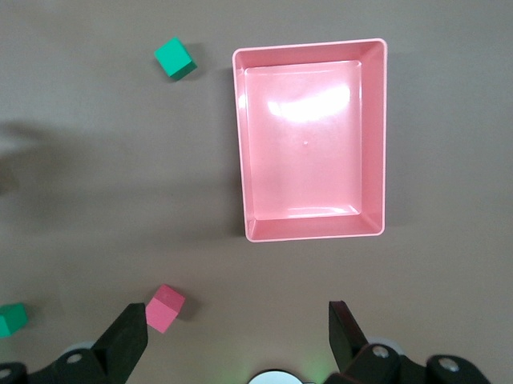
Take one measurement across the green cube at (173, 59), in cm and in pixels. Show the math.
True size: about 5.2 cm
Opposite edges: (162, 68), (187, 51)
Size in the image = sqrt((187 - 162)^2 + (68 - 51)^2) = 30 px
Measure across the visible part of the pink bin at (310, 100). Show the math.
True size: about 32.5 cm
Opposite edges: (309, 44), (322, 236)
Size in the image = sqrt((322 - 309)^2 + (236 - 44)^2) = 192 px
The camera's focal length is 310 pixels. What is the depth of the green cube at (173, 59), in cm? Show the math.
Distance from the camera = focal length * true size / size in the image = 310 * 5.2 / 30 = 53.7 cm
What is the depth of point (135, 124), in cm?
61.1
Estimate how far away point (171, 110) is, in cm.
60.3
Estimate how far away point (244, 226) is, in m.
0.65
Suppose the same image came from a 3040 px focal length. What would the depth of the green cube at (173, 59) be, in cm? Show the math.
Distance from the camera = focal length * true size / size in the image = 3040 * 5.2 / 30 = 526.9 cm
